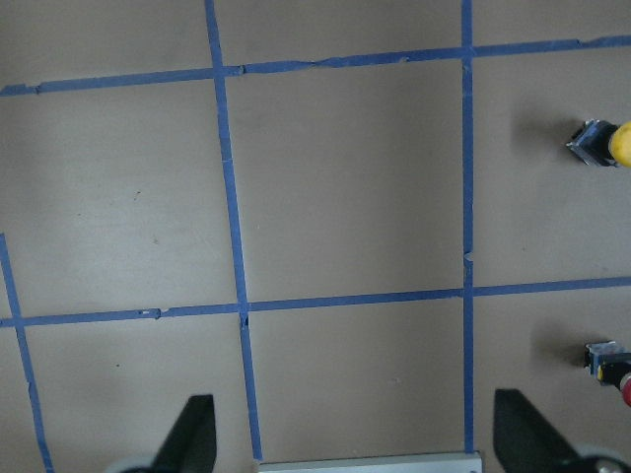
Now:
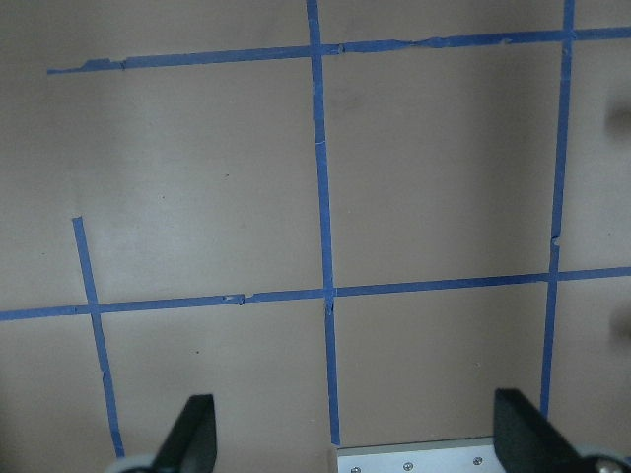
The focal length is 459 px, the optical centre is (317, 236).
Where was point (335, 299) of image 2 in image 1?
[249, 313]
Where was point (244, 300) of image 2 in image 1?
[159, 314]
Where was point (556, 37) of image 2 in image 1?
[455, 55]
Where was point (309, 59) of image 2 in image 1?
[212, 81]
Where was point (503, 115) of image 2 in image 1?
[406, 132]
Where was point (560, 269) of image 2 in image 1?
[475, 284]
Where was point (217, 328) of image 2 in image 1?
[136, 342]
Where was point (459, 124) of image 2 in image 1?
[363, 141]
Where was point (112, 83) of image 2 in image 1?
[28, 106]
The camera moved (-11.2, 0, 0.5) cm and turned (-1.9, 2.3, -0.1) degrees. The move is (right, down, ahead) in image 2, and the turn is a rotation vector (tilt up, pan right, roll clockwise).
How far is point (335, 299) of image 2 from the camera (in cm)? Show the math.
In image 1: (249, 313)
Lens distortion: small
Corrected for the turn = (249, 313) rotated by (1.9, -2.3, 0.1) degrees = (230, 298)
Shift in x = 230 - 335 = -105 px
Pixels from centre = 230 - 317 = -87 px
Depth = (focal length · move right - pixels from centre · move ahead) / shift = (459 · (-11.2) - (-87) · 0.5) / (-105) = (-5140.8 - (-43.5)) / (-105) = -5097.3 / (-105) = 48.5 cm
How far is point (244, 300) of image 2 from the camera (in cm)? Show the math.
In image 1: (159, 314)
Lens distortion: small
Corrected for the turn = (159, 314) rotated by (1.9, -2.3, 0.1) degrees = (139, 299)
Shift in x = 139 - 244 = -105 px
Pixels from centre = 139 - 317 = -178 px
Depth = (focal length · move right - pixels from centre · move ahead) / shift = (459 · (-11.2) - (-178) · 0.5) / (-105) = (-5140.8 - (-89)) / (-105) = -5051.8 / (-105) = 48.1 cm
